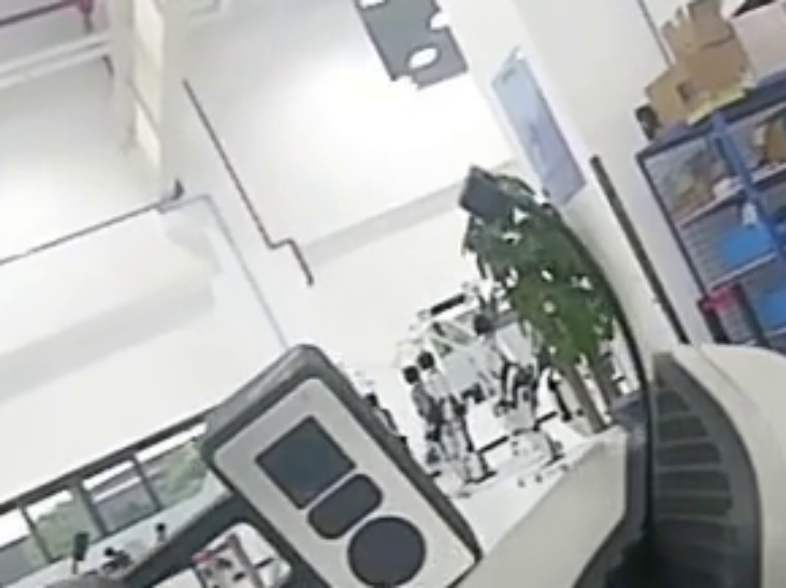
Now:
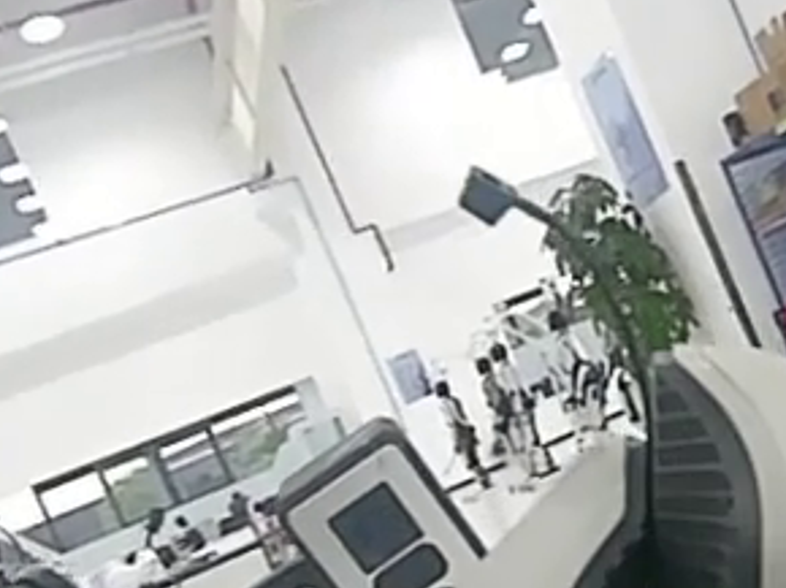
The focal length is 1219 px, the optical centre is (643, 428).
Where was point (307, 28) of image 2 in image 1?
[208, 42]
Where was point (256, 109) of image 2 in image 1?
[160, 127]
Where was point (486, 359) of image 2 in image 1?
[414, 367]
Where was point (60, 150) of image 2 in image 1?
out of view
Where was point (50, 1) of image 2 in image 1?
out of view
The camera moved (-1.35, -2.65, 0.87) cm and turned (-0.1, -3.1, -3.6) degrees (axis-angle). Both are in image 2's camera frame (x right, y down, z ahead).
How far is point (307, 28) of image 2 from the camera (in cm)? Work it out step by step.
Same point in image 1: (208, 42)
Lens distortion: small
Corrected for the turn = (208, 42) rotated by (0.1, 3.1, 3.6) degrees = (305, 22)
Shift in y = 22 - 28 = -6 px, too small to triangulate
Depth by eye ≈ 693.8 cm
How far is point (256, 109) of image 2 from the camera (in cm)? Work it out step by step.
Same point in image 1: (160, 127)
Lens distortion: small
Corrected for the turn = (160, 127) rotated by (0.1, 3.1, 3.6) degrees = (254, 103)
Shift in y = 103 - 109 = -6 px, too small to triangulate
Depth by eye ≈ 693.5 cm
